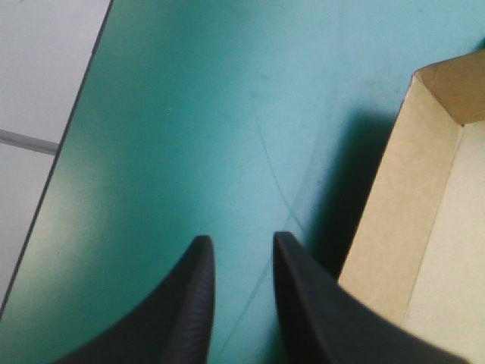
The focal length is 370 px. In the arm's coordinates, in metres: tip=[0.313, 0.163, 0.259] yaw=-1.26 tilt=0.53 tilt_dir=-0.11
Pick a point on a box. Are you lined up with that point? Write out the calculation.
Box: at (414, 265)
Spot straight below the gripper: (189, 229)
Error right in the image ≈ 0.192 m
Error up in the image ≈ -0.037 m
Image right, in the arm's axes = (cos(yaw), sin(yaw)) = (cos(-1.26), sin(-1.26)) = (0.306, -0.952)
Image up, in the arm's axes = (-sin(yaw), cos(yaw)) = (0.952, 0.306)
Move = error right * image right + error up * image up = 0.192 * (0.306, -0.952) + (-0.037) * (0.952, 0.306) = (0.024, -0.194) m
Target = tip + move = (0.313, 0.163) + (0.024, -0.194) = (0.337, -0.031) m
Length of the move = sqrt(0.024^2 + (-0.194)^2) = 0.195 m
Lined up (within 0.02 m)? 0.195 >= 0.02, so no
